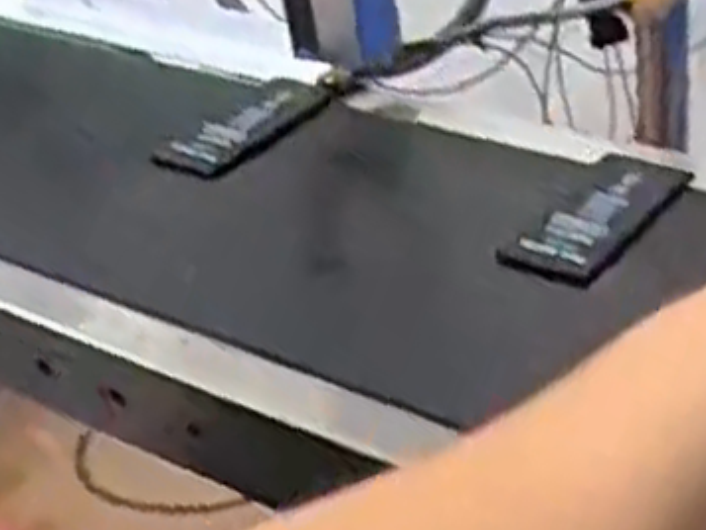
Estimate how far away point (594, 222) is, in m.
0.61
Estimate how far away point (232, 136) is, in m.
0.72
